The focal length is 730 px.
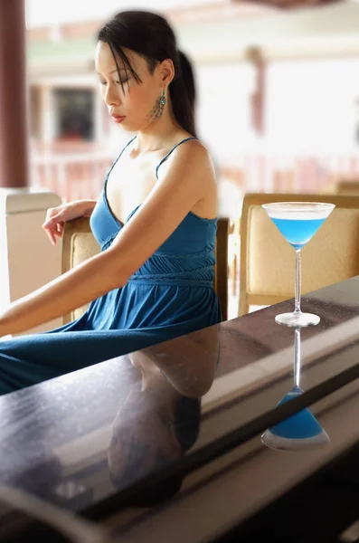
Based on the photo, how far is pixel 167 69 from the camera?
1481 millimetres

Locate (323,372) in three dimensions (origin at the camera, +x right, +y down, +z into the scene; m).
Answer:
(0.18, 0.12, 0.90)

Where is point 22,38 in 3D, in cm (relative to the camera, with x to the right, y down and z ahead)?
(-70, -104, 327)

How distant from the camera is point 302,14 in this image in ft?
33.6

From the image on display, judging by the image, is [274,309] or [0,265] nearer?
[274,309]

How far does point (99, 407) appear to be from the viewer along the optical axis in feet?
2.50

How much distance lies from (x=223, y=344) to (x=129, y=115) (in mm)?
640

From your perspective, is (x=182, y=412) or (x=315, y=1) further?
(x=315, y=1)

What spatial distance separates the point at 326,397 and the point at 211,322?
0.68 m

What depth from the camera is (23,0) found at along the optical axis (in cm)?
323

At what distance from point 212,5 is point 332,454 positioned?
10.7m

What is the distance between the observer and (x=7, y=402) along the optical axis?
774mm

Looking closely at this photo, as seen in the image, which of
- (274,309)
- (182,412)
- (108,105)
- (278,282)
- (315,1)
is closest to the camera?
(182,412)

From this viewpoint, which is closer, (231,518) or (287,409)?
(231,518)

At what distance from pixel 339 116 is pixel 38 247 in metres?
10.9

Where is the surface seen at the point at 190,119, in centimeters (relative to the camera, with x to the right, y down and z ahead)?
(2, -34, 162)

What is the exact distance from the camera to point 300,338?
3.47ft

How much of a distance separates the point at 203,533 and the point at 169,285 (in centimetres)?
97

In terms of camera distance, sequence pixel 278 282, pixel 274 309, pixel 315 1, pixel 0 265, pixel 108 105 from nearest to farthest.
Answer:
pixel 274 309 < pixel 108 105 < pixel 278 282 < pixel 0 265 < pixel 315 1

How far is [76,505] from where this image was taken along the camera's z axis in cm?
56

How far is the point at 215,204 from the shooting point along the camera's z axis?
155cm

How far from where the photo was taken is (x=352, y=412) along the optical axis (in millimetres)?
849

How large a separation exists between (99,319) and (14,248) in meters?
1.36
